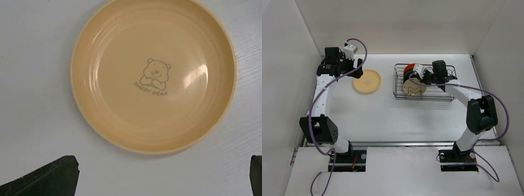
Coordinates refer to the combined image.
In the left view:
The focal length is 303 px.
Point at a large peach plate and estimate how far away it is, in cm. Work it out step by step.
Pixel: (153, 71)
Edges: (95, 14), (211, 129)
Size in pixels = √((211 - 95)² + (129 - 14)²) = 163 px
True size ≈ 19.9 cm
Depth = focal length · true size / size in pixels = 303 · 19.9 / 163 = 37.0 cm
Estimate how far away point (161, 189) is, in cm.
38.3
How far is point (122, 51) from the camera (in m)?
0.380
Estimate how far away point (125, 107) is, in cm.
37.9
